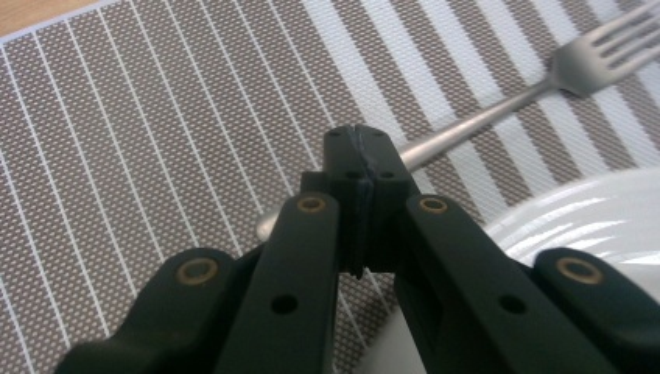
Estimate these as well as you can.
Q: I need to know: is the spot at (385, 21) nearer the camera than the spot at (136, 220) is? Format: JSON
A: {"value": false}
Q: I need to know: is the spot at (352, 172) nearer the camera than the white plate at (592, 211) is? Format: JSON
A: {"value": true}
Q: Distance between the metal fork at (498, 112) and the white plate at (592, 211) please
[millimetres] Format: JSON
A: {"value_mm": 50}
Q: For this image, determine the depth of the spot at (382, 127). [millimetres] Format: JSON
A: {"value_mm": 130}
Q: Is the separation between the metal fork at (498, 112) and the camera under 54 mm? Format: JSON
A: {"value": false}
